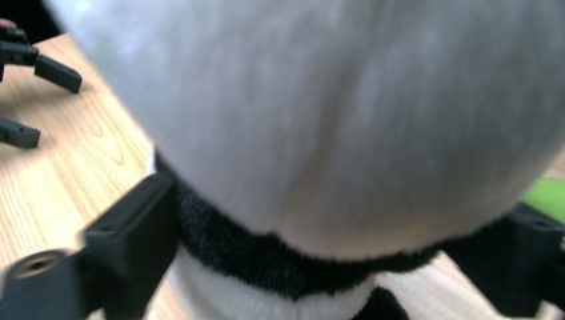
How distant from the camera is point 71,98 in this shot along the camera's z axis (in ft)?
0.998

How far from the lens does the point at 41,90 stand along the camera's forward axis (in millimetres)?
319

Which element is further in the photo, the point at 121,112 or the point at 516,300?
the point at 121,112

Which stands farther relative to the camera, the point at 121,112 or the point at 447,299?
the point at 121,112

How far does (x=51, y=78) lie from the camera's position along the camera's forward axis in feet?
0.968

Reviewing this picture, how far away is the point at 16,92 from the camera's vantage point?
1.045ft

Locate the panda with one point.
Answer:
[333,100]

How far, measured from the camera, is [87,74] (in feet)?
1.100

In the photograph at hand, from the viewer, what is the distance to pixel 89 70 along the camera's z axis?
13.43 inches

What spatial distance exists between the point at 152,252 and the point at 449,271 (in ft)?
0.526

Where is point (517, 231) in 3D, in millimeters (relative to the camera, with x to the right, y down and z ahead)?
(51, 16, 63)

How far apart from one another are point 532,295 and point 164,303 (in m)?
0.162

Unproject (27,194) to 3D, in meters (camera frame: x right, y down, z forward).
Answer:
(-0.195, 0.026, 0.220)

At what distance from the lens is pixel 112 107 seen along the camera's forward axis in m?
0.286

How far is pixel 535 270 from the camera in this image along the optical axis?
0.202 feet

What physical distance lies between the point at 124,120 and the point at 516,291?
0.970 feet

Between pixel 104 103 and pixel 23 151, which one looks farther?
pixel 104 103

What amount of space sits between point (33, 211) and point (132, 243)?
20.8 cm
